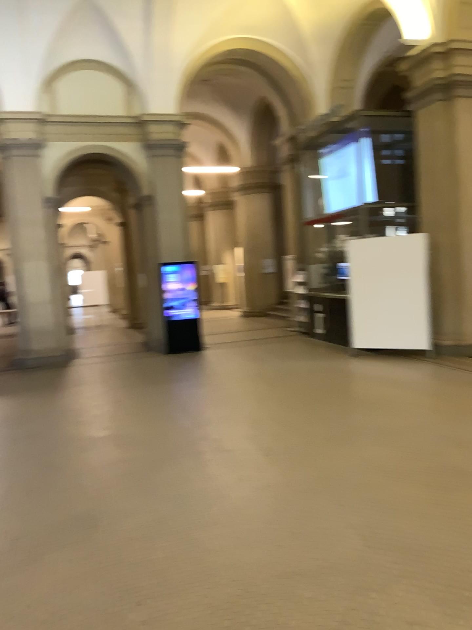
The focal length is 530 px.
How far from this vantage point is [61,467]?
4410 millimetres

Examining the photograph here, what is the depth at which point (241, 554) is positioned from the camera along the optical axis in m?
2.91

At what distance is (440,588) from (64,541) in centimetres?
214

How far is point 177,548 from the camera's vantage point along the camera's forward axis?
119 inches

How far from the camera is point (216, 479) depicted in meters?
3.94

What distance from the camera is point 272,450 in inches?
175

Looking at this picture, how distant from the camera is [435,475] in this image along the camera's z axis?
3.78 metres

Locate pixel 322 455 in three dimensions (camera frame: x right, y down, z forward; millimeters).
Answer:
(705, 1190, 4262)

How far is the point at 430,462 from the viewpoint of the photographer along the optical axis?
13.1 ft

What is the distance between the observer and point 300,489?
3674mm

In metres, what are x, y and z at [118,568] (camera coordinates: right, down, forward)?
(-0.64, 1.42, 2.87)

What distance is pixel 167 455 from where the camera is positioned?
453 centimetres

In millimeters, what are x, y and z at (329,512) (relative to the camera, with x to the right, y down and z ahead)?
(596, 1284, 3322)

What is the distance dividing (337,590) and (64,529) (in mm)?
1791
